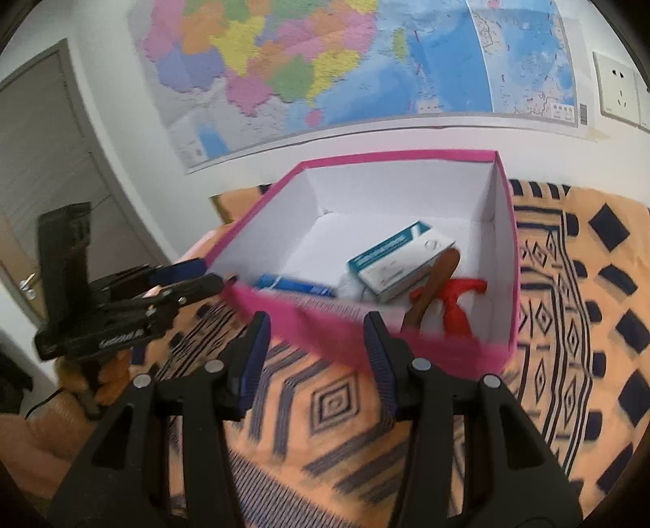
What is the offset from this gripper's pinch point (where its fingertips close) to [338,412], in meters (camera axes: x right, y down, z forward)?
(0.019, 0.104, 0.060)

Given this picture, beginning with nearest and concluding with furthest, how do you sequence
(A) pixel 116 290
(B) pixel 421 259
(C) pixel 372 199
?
(A) pixel 116 290 < (B) pixel 421 259 < (C) pixel 372 199

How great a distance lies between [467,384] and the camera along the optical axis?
0.06m

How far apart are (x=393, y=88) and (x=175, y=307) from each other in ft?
1.16

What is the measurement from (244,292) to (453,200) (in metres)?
0.28

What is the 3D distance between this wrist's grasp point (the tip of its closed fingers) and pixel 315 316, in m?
0.03

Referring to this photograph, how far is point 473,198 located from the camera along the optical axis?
271 millimetres

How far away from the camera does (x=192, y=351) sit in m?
0.30

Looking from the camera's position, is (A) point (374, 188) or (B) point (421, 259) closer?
(B) point (421, 259)

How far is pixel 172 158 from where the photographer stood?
67.6 cm

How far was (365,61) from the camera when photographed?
0.26 m

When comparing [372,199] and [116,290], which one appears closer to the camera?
[116,290]

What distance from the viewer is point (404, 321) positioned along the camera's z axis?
219 mm

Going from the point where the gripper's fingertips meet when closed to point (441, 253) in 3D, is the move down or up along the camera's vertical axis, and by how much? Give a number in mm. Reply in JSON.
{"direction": "up", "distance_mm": 38}

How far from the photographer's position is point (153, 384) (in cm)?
5.9

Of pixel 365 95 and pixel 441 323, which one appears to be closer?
pixel 441 323

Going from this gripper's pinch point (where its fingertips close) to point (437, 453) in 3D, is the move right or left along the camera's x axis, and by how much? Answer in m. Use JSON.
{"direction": "right", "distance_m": 0.028}

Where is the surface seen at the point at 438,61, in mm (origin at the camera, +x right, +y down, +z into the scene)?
(153, -240, 211)

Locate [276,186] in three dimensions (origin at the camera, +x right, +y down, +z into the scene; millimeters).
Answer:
(-55, -98, 347)

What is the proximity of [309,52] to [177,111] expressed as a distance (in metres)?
0.43

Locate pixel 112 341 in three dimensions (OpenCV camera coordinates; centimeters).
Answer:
(-12.7, 5.4, 11.2)

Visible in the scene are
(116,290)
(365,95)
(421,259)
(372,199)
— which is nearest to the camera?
(116,290)

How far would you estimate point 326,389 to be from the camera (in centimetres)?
21.2

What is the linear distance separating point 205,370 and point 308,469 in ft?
0.54

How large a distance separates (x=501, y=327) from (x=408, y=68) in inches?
12.20

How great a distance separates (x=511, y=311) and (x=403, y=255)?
0.16 meters

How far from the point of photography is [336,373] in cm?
22.3
